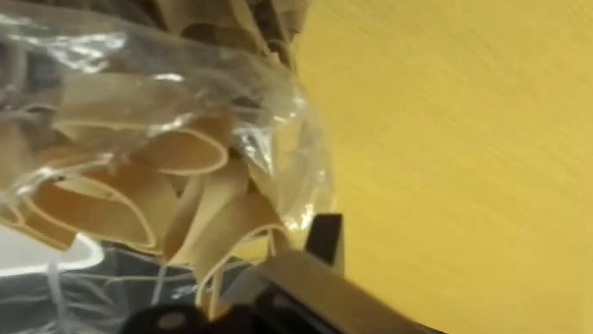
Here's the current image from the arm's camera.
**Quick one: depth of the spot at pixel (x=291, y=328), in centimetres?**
10.7 cm

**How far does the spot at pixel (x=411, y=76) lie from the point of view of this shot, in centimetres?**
42.5 cm

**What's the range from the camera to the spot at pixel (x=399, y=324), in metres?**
0.097 m

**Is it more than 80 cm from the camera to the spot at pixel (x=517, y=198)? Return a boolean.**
false

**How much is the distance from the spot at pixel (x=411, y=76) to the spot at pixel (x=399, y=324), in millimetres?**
344 mm

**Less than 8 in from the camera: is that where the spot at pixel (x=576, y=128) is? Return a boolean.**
false

